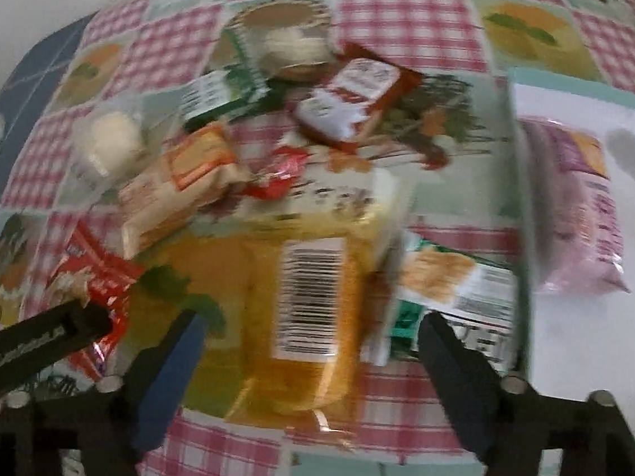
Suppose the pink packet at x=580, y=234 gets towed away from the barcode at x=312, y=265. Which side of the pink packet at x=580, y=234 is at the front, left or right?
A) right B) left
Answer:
A
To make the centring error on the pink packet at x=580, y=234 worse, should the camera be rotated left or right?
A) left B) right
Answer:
A
